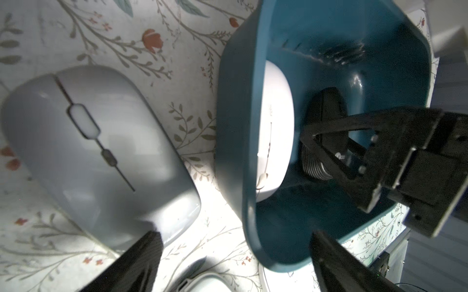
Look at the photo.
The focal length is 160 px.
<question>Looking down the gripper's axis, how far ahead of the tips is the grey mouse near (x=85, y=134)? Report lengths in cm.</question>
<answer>Approx. 0.6 cm.</answer>
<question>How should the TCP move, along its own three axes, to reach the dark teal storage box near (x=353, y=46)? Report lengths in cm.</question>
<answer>I'd say 11.5 cm right, 9.7 cm up and 11.8 cm forward.</answer>
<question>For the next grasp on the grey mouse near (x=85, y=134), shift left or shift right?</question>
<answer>Left, judging by the image.</answer>
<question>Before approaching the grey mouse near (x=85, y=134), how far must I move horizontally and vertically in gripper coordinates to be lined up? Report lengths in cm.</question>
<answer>To center the grey mouse near (x=85, y=134) on the tool axis, the gripper moves 6.7 cm left and 5.9 cm up.</answer>
